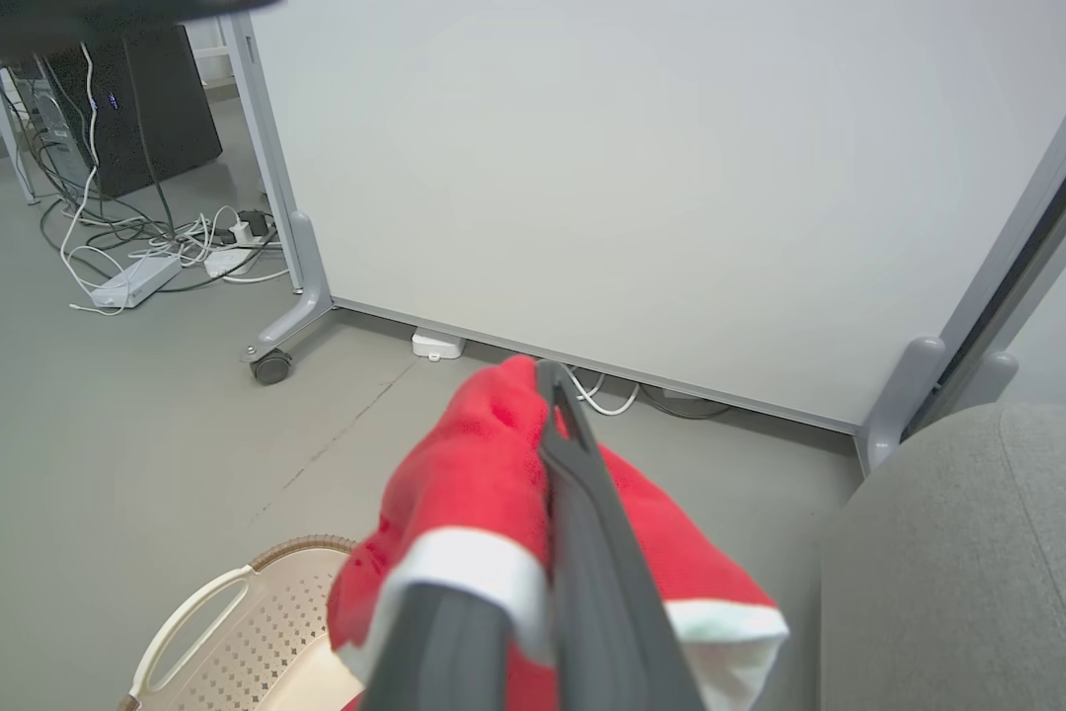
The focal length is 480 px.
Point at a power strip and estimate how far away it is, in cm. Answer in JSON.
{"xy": [137, 281], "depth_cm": 105.6}
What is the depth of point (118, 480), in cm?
66.0
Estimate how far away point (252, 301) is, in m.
1.03
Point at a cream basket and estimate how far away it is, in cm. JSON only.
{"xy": [245, 623], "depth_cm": 41.2}
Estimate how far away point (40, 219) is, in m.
1.39
